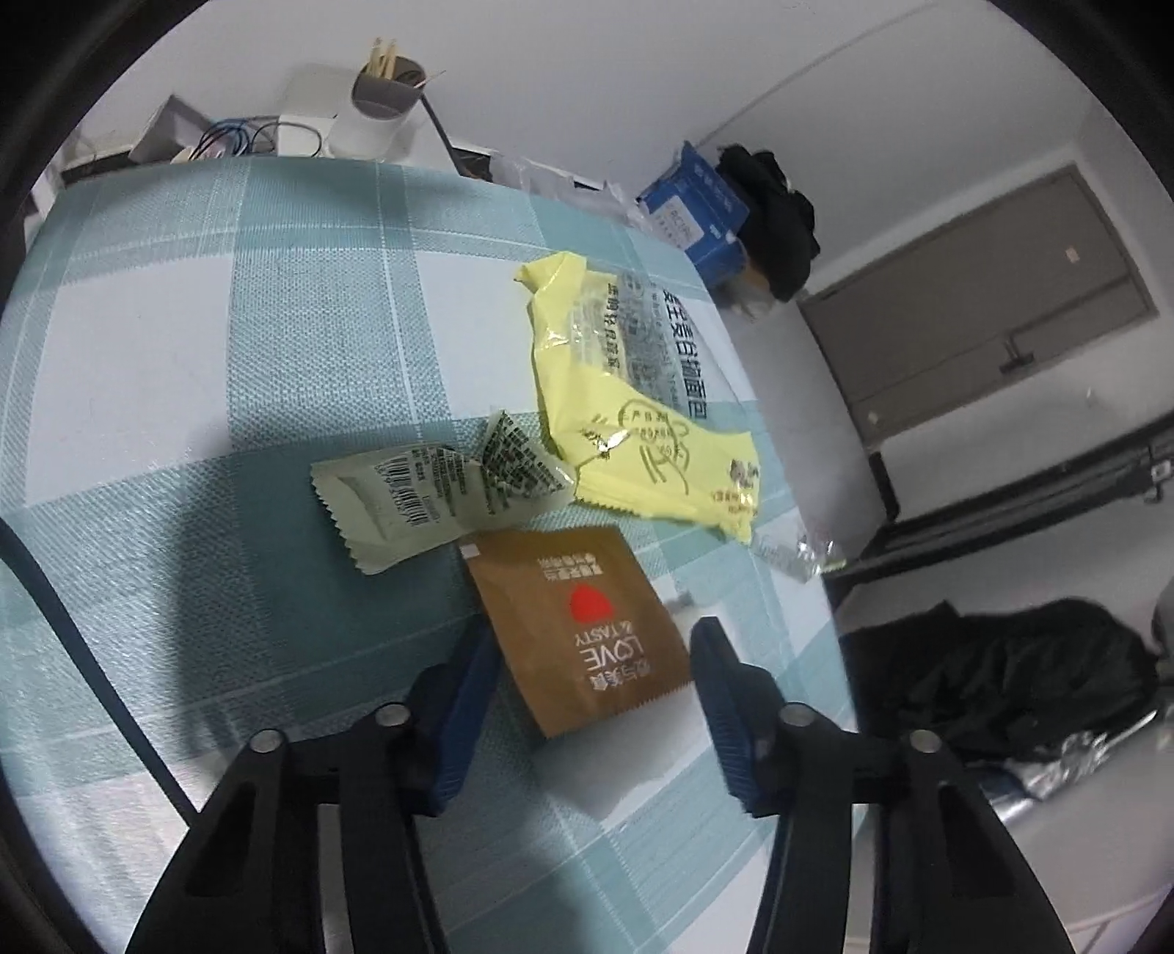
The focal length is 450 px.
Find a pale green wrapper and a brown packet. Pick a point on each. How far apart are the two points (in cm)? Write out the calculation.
Pale green wrapper: at (433, 499), depth ≈ 11.6 cm
Brown packet: at (580, 624), depth ≈ 11.8 cm
Offset across the image ≈ 5.2 cm
Depth offset = 11.8 − 11.6 = 0.2 cm
Distance = √(offset across the image² + depth offset²) = √(5.2² + 0.2²) = 5.2 cm
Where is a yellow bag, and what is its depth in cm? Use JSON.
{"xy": [631, 411], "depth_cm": 16.9}
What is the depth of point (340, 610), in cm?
9.6
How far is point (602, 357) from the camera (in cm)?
16.9
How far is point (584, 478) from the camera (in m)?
0.128
